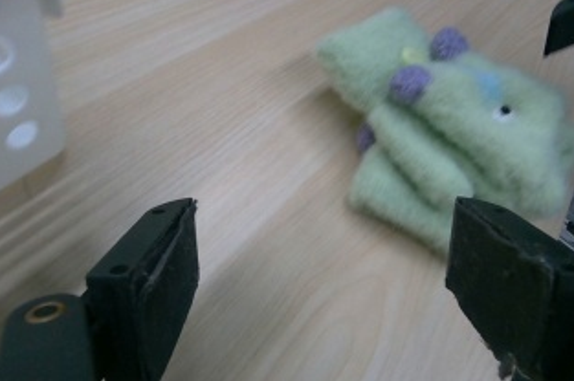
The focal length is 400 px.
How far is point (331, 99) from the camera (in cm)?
19.7
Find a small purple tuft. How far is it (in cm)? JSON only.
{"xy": [448, 43], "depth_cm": 16.9}
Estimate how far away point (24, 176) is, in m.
0.13
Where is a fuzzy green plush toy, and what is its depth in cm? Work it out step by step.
Position in the image: (466, 134)
Edge pixels: (330, 77), (562, 203)
Size in pixels = √((562 - 330)² + (203 - 77)²) = 264 px
Actual size ≈ 10.5 cm
Distance = focal length × actual size / size in pixels = 400 × 10.5 / 264 = 15.9 cm
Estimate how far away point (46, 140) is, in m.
0.12
